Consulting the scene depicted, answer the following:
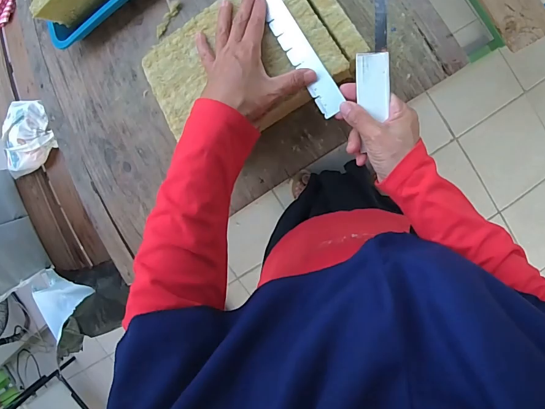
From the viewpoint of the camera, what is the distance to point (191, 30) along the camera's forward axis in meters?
0.40

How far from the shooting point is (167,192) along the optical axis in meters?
0.33

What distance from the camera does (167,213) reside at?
327 millimetres

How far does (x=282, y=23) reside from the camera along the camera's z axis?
0.37 metres

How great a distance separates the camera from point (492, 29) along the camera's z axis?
63.8cm

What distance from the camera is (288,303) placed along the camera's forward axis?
1.084ft

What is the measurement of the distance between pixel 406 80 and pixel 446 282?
26.8 centimetres

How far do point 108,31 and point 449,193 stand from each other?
20.71 inches

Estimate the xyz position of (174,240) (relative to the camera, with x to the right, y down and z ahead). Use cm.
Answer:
(-8.6, 3.2, 32.2)

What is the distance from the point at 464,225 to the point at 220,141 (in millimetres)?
241

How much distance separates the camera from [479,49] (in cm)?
96.8

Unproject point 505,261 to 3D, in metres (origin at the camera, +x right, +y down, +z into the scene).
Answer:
(0.218, 0.061, 0.307)

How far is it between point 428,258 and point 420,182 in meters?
0.07

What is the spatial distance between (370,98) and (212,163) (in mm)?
168

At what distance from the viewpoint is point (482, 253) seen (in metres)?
0.31

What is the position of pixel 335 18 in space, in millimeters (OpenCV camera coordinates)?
(60, -195, 359)

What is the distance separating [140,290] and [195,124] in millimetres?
155

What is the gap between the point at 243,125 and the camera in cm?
35.0
